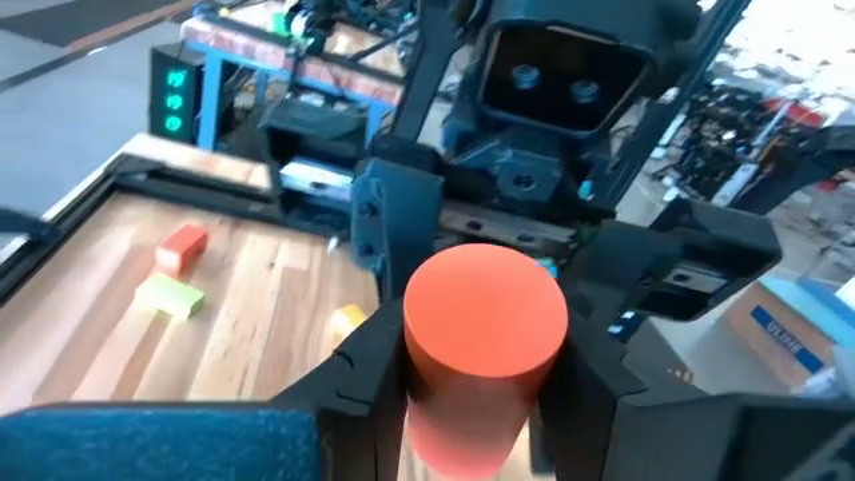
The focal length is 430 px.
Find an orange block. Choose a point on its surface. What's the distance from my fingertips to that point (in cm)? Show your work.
Where the fingertips would meet: at (470, 320), depth ≈ 11.0 cm
Orange block: at (179, 251), depth ≈ 51.8 cm
Ahead = object depth - fingertip depth = 51.8 - 11.0 = 40.8 cm
Right of the fingertips ≈ -31.2 cm
Down from the fingertips ≈ -1.0 cm
Straight-line distance = √(ahead² + right² + down²) = √(40.8² + (-31.2)² + (-1.0)²) = 51.4 cm
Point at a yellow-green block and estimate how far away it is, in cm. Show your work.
Pixel: (167, 294)
Opposite edges: (142, 283), (198, 308)
Apparent span = √((198 - 142)² + (308 - 283)²) = 61 px
Real span ≈ 6.8 cm
Depth = focal length · real span / apparent span = 430 · 6.8 / 61 = 47.9 cm
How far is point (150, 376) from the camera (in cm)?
41.1
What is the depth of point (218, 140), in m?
1.775
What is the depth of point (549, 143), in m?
0.155
